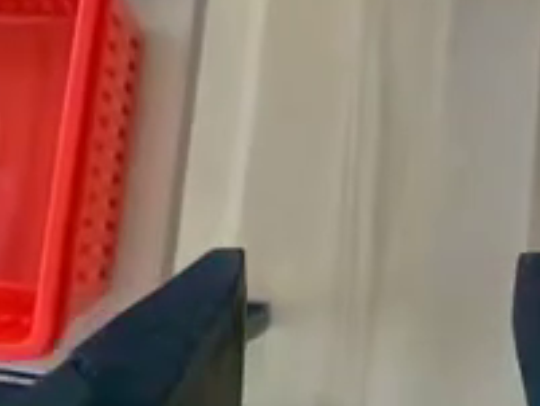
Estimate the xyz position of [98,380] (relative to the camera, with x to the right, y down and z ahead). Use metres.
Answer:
(-0.014, 0.014, 0.072)

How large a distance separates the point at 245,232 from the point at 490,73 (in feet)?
0.458

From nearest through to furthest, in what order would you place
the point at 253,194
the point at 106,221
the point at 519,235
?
the point at 106,221 → the point at 519,235 → the point at 253,194

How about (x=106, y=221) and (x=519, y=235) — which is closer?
(x=106, y=221)

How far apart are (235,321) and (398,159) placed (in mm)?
326

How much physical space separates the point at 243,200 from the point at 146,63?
15.2cm

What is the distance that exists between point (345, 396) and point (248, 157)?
0.401 ft

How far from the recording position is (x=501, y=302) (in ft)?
1.290

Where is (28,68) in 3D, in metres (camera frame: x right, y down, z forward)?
(-0.080, -0.045, 0.293)

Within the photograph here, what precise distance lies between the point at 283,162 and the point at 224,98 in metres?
0.045

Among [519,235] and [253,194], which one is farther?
[253,194]

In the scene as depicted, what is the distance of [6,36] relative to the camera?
11.64 inches

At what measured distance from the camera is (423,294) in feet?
1.319

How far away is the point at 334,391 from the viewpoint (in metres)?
0.407

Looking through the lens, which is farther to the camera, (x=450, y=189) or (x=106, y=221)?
(x=450, y=189)

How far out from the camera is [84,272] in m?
0.248

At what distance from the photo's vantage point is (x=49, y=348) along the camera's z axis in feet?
0.722

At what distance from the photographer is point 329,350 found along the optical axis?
1.345 ft

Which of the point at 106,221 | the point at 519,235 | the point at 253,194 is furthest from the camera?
the point at 253,194

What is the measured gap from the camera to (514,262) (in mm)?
393

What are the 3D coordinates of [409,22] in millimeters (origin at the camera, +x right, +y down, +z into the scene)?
(68, -88, 416)

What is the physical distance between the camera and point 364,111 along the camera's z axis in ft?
1.369

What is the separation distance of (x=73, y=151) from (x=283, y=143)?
0.213 m
